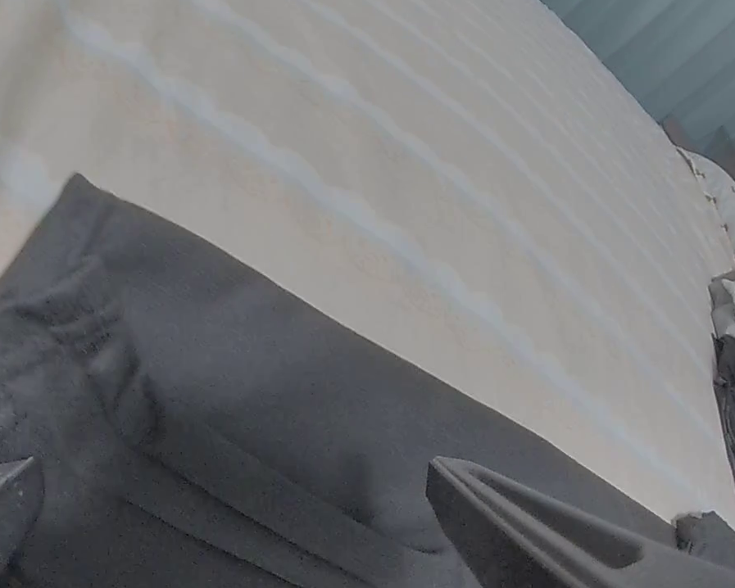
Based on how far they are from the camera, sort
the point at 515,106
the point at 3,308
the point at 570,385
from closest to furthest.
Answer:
the point at 3,308 < the point at 570,385 < the point at 515,106

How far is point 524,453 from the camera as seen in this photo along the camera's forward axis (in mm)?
192

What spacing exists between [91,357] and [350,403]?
83 mm

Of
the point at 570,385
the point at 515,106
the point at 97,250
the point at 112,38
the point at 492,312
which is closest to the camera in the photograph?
the point at 97,250

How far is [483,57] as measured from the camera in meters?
0.40

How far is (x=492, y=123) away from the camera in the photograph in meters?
0.33

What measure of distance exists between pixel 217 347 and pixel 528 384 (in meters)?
0.17

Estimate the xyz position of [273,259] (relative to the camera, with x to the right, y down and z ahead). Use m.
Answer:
(-0.034, -0.013, 0.154)

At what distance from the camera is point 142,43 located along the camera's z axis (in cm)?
15.3

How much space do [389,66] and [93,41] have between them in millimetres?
193

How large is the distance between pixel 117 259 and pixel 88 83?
83 millimetres

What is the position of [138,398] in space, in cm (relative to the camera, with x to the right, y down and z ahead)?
(-6.0, 2.9, 10.1)

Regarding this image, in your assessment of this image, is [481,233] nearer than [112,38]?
No

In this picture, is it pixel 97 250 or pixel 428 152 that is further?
pixel 428 152

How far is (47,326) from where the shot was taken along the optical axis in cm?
9.1

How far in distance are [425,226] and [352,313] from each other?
0.07 meters

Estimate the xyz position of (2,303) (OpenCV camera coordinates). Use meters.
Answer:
(-0.096, 0.004, 0.086)

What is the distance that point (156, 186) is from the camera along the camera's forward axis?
0.13 meters

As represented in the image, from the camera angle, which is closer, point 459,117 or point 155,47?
point 155,47

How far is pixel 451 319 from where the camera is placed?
202mm

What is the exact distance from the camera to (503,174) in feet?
0.97

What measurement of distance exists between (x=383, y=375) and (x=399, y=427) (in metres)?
0.02

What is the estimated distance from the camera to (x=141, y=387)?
10.2 centimetres
